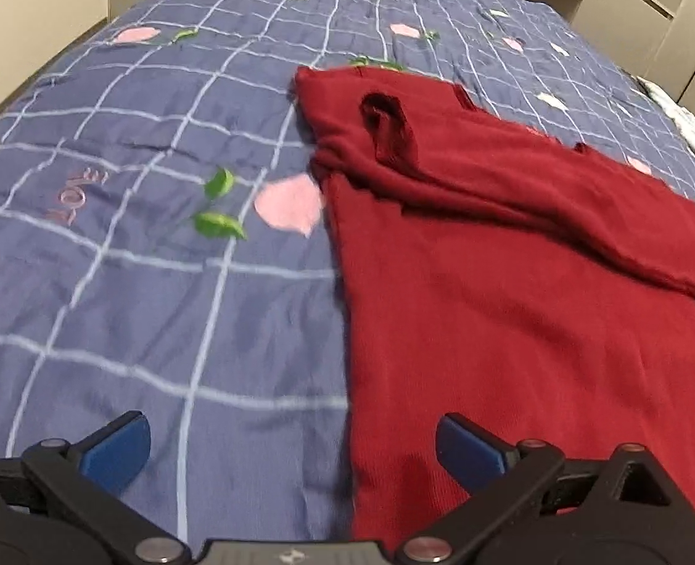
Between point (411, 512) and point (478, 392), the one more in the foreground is point (411, 512).
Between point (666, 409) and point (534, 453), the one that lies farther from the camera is point (666, 409).
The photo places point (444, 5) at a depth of 784 millimetres.
